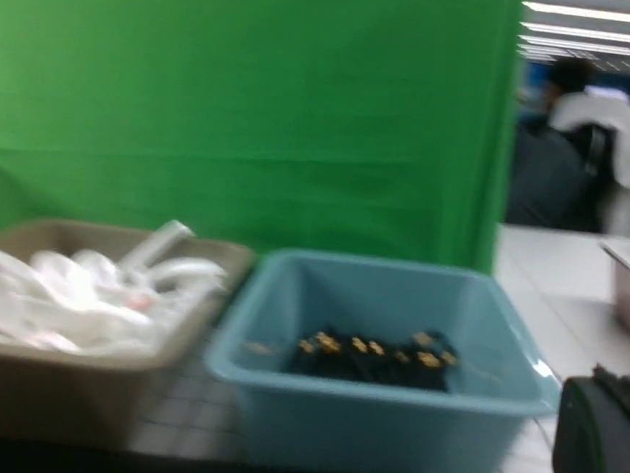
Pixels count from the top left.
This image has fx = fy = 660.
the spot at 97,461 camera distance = 17.1 inches
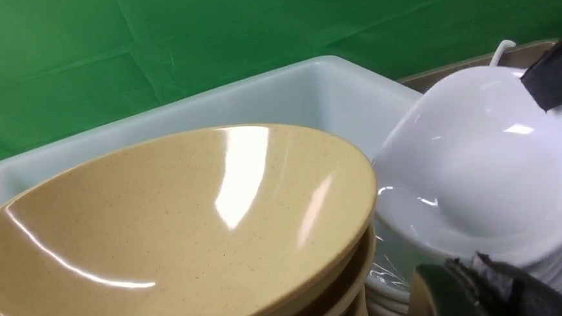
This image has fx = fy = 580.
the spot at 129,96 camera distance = 24.4 inches
